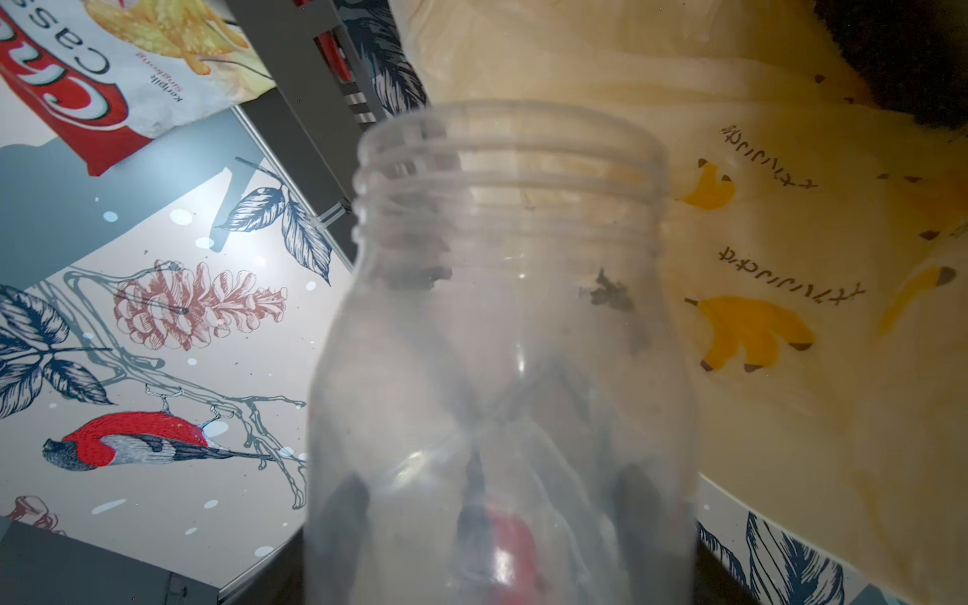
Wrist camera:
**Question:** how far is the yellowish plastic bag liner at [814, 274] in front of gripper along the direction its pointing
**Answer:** Around 4.5 in

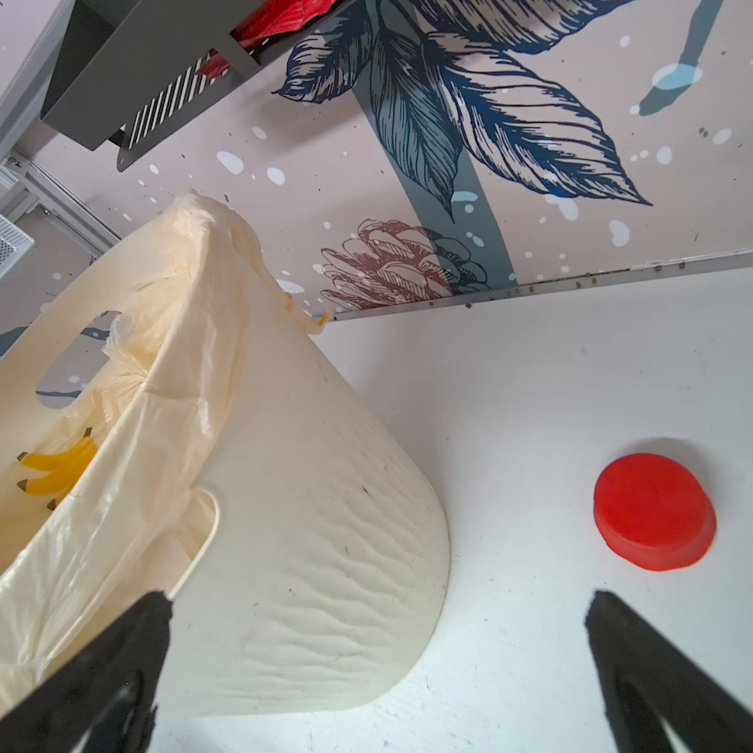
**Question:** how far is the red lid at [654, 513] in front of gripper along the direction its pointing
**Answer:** Around 5.9 in

